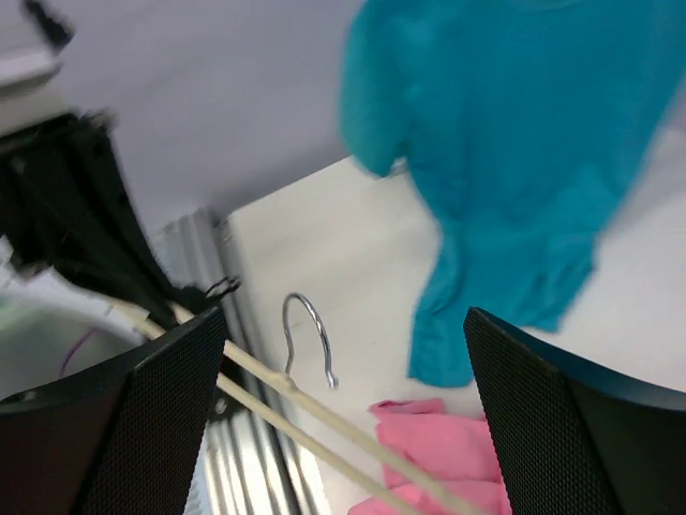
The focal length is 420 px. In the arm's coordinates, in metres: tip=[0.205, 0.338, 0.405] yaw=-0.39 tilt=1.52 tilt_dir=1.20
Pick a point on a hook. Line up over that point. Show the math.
Hook: pixel (332, 380)
Where the gripper would land: (427, 490)
Gap right in the picture ≈ -0.107 m
Gap up in the picture ≈ 0.130 m
Picture right, in the arm's axes = (cos(yaw), sin(yaw)) = (cos(-0.39), sin(-0.39)) = (0.925, -0.380)
Picture up, in the arm's axes = (-sin(yaw), cos(yaw)) = (0.380, 0.925)
Move = gap right × picture right + gap up × picture up = -0.107 × (0.925, -0.380) + 0.130 × (0.380, 0.925) = (-0.050, 0.161) m
New position = tip + move = (0.205, 0.338) + (-0.050, 0.161) = (0.155, 0.499) m
Distance to move = √((-0.050)² + 0.161²) = 0.169 m
Lined up already (within 0.02 m)? 0.169 ≥ 0.02, so no
